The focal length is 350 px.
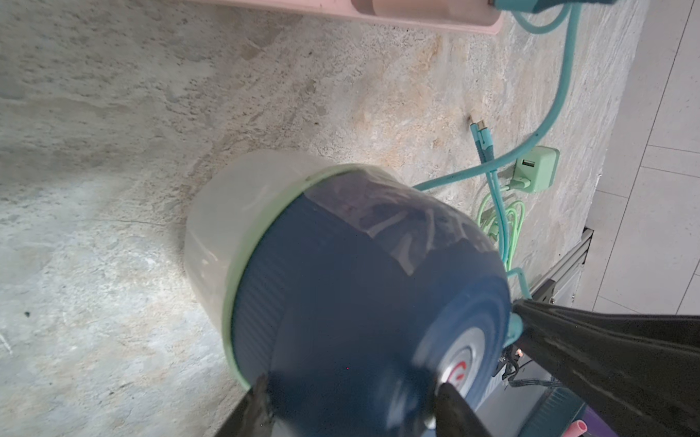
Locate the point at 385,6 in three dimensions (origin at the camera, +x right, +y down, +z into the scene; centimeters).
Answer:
(1.3, -7.3, 12.3)

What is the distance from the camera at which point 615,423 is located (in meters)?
0.124

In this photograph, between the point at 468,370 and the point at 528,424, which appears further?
the point at 528,424

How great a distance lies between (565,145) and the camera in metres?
0.447

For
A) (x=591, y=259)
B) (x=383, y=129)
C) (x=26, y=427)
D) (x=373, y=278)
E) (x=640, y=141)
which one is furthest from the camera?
(x=591, y=259)

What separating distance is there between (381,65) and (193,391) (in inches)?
7.36

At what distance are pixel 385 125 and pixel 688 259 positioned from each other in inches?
28.33

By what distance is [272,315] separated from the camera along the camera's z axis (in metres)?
0.095

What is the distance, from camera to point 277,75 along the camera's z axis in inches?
5.99

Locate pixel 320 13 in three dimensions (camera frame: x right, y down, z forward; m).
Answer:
(-0.011, -0.073, 0.128)

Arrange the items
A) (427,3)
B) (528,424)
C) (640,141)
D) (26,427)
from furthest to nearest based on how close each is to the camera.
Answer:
(528,424)
(640,141)
(26,427)
(427,3)

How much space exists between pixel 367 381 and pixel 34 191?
0.117 m

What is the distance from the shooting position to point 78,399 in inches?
5.55

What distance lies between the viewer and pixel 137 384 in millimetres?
156

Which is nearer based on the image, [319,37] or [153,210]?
[153,210]

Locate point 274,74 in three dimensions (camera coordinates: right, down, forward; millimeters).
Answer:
(-34, -60, 151)

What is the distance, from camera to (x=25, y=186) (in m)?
0.109

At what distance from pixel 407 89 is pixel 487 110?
0.356ft

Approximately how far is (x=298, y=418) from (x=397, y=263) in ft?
0.145

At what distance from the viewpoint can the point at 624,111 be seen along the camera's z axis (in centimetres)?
60.6

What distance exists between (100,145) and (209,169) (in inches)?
1.50

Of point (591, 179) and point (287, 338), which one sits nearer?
point (287, 338)

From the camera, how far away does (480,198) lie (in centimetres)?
32.7
